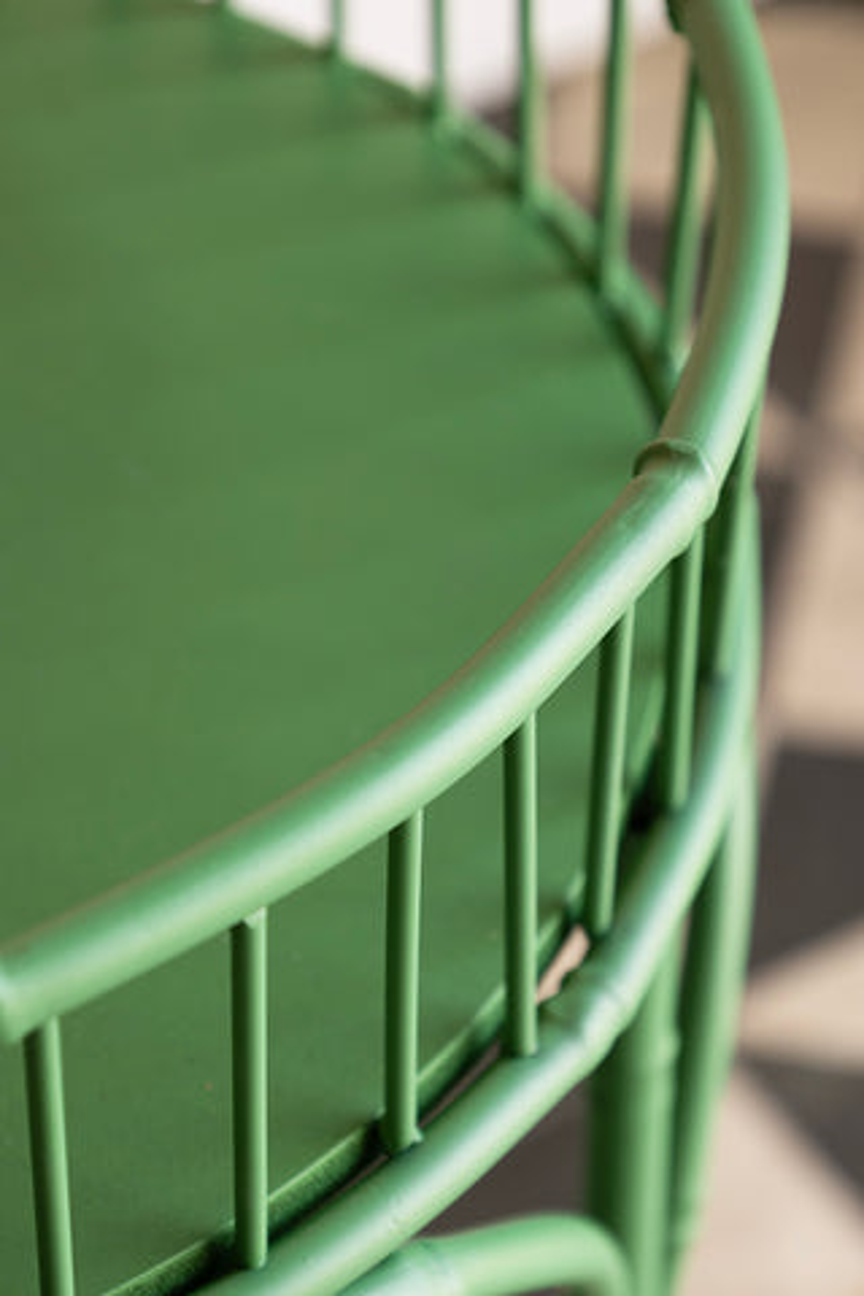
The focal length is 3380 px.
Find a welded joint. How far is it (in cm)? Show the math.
Pixel: (684, 465)
Opposite edges: (649, 444), (719, 492)
Apparent span = sqrt((719 - 649)^2 + (492 - 444)^2) = 85 px
Real span ≈ 2.3 cm
Distance from the camera = focal length * real span / apparent span = 3380 * 2.3 / 85 = 91.5 cm
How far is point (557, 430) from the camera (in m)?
1.190
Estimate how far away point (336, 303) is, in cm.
123.5
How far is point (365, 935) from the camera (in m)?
1.027
